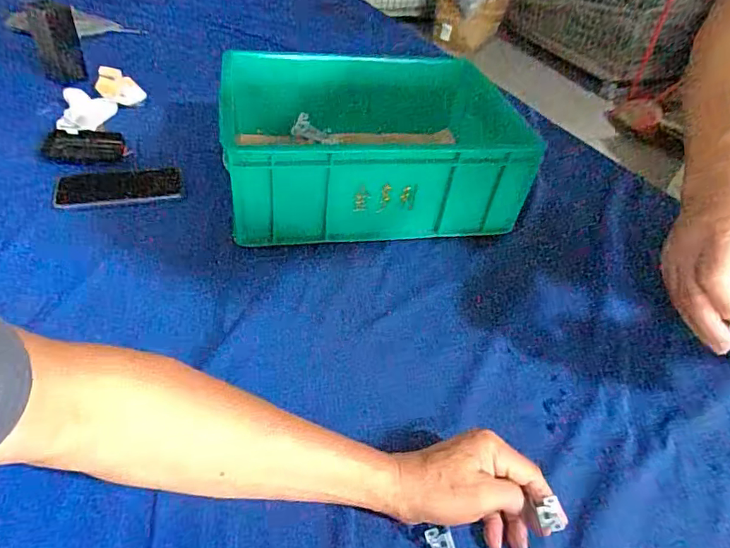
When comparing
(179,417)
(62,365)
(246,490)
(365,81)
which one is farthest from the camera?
(365,81)

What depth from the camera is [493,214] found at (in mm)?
681

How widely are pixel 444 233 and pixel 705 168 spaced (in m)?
0.309

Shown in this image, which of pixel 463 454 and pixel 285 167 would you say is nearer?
pixel 463 454

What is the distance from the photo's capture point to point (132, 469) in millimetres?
317

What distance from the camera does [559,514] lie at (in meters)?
0.378

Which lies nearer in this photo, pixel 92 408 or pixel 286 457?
pixel 92 408

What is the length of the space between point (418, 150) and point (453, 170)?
0.195ft

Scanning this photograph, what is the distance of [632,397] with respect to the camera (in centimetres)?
52.2

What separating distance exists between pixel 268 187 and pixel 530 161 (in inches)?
13.11

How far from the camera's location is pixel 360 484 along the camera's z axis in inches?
14.54

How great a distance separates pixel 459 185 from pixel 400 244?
0.365 ft

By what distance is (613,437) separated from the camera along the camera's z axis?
1.599ft

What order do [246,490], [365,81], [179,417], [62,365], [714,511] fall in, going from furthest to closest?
[365,81], [714,511], [246,490], [179,417], [62,365]

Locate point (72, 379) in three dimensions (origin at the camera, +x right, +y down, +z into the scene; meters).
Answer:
(-0.171, 0.062, 0.285)

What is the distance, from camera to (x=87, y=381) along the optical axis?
0.291 meters

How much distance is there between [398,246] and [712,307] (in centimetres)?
36.3

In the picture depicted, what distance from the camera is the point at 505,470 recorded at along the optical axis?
38.2 centimetres

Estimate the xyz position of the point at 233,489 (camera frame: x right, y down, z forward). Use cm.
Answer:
(-9.4, 15.5, 35.1)

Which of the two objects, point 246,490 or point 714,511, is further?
point 714,511

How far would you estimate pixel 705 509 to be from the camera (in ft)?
1.466

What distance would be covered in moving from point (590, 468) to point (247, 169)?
1.555 ft

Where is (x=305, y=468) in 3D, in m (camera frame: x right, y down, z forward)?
(-0.044, 0.144, 0.361)
